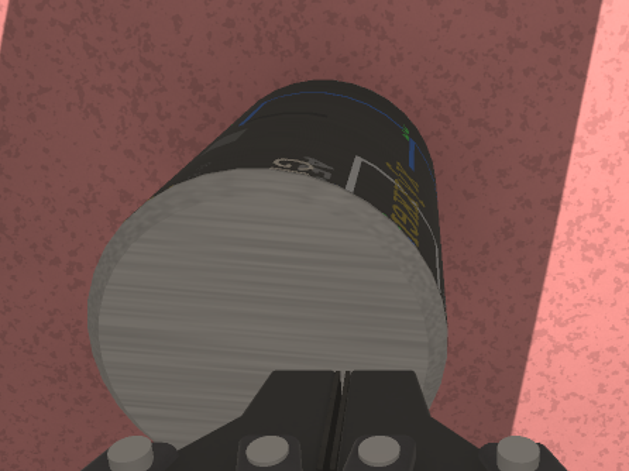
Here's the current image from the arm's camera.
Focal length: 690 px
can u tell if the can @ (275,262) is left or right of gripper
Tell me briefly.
Left!
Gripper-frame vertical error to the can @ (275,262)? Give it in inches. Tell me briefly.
About 0.4 inches up.
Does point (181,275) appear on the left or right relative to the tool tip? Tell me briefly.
My answer: left.
